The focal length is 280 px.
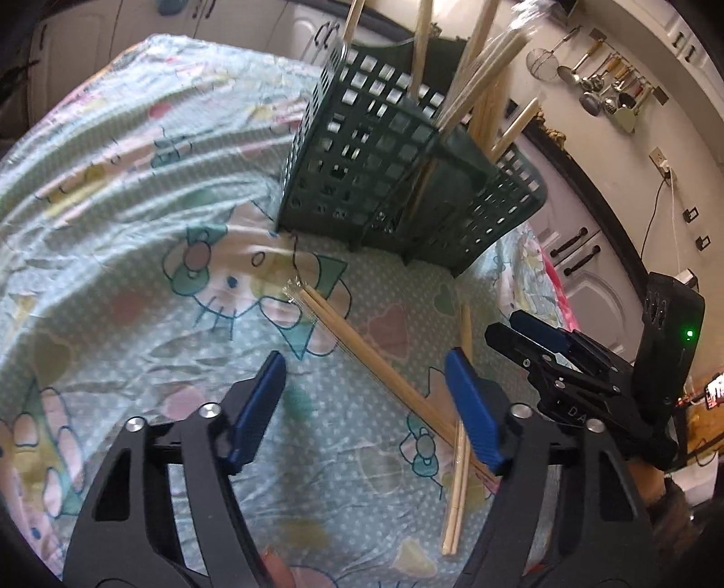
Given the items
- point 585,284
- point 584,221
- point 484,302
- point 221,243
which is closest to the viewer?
point 221,243

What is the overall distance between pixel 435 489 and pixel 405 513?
0.086ft

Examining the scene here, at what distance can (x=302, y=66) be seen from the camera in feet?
1.31

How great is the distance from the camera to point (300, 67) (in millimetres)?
389

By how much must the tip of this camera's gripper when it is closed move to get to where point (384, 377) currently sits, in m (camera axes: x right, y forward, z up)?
(0.013, 0.025, -0.017)

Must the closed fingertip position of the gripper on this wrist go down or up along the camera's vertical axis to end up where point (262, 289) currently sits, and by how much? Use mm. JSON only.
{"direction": "up", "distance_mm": 34}

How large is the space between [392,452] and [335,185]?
15.4 centimetres

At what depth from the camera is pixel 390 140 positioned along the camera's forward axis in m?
0.13

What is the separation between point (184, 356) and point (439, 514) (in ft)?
0.54

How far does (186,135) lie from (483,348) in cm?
30.9

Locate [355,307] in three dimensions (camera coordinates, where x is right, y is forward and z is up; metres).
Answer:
(-0.004, 0.172, -0.012)

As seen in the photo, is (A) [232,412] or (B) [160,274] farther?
(B) [160,274]

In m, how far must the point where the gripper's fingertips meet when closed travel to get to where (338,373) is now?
0.02

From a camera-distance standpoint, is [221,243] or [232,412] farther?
[221,243]

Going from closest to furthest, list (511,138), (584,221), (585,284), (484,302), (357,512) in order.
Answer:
(357,512) → (511,138) → (484,302) → (584,221) → (585,284)

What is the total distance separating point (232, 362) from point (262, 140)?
19.4 centimetres

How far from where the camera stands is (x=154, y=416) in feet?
0.28

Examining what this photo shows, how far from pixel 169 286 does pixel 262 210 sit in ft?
0.27

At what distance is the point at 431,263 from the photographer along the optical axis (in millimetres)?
239

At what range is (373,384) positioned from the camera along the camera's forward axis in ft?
0.49

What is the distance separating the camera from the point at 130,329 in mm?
98

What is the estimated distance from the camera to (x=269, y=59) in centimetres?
36.1

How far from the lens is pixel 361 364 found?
15.3 centimetres

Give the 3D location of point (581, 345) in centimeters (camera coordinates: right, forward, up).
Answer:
(17.7, 17.0, -4.6)

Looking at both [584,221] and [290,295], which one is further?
[584,221]

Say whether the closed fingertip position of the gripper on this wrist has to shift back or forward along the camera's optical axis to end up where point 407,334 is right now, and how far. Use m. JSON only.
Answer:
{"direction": "forward", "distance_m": 0.051}

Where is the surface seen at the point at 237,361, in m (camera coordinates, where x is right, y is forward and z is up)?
(-0.059, 0.121, -0.035)
